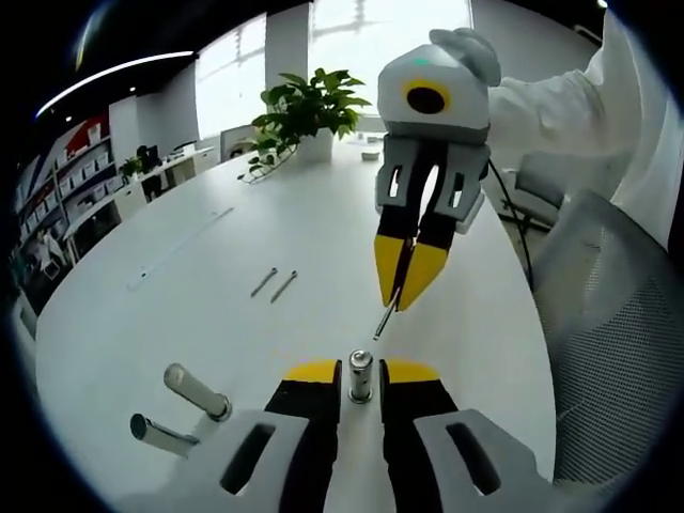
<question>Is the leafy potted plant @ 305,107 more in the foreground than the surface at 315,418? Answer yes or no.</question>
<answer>no</answer>
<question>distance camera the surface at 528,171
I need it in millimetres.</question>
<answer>Roughly 1410 millimetres from the viewpoint.</answer>
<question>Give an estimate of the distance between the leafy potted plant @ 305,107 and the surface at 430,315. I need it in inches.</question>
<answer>~29 inches</answer>
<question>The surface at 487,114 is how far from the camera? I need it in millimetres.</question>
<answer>Roughly 101 millimetres from the viewpoint.</answer>
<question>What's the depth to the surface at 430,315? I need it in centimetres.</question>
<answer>It's 22 centimetres away.</answer>
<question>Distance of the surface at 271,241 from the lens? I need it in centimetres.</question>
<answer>33 centimetres or so.</answer>
